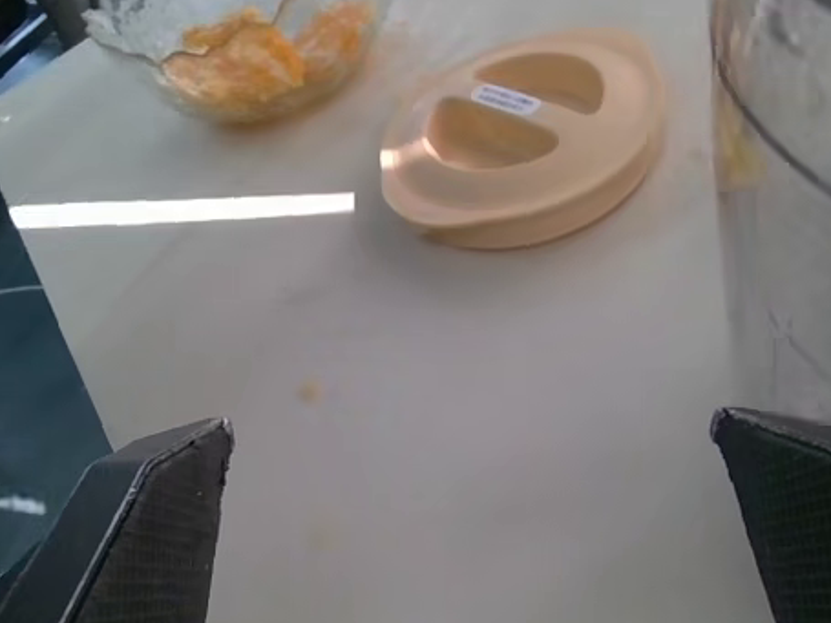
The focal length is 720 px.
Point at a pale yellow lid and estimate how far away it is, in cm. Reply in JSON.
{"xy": [525, 141], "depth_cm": 31.7}
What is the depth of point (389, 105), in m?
0.401
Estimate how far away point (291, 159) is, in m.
0.401
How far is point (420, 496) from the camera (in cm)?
24.7
